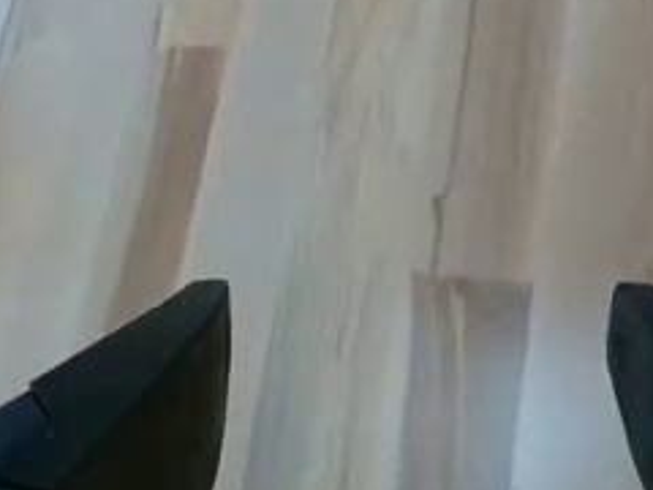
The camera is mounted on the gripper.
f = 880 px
Say whether the surface at column 572, row 189 sits closer to the lens than the surface at column 23, row 134 does. Reply YES or NO.
YES
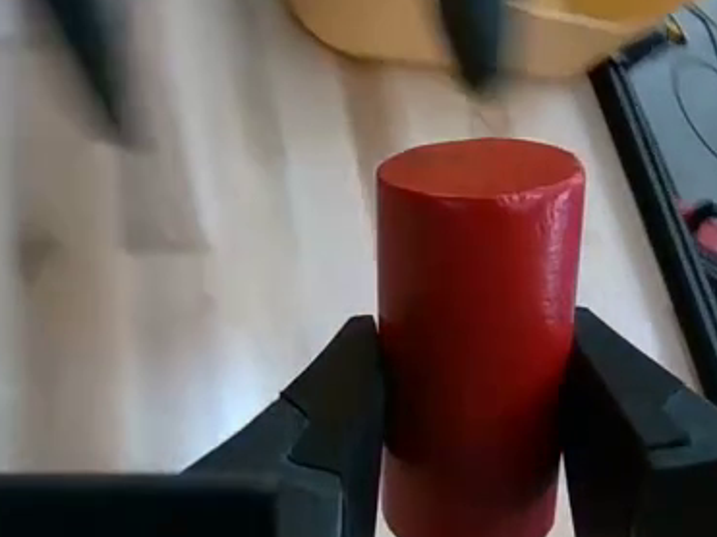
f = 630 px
Say whether the surface at column 201, row 149 sits closer to the lens than the surface at column 339, row 431 does. Reply YES or NO.
NO
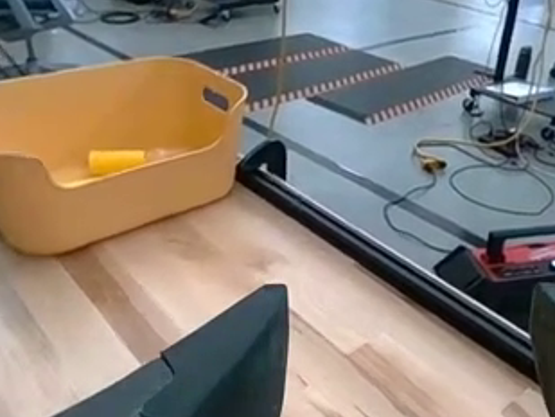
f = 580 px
Say whether the surface at column 430, row 117 sits closer to the lens than the surface at column 110, row 69 does. Reply YES or NO.
NO
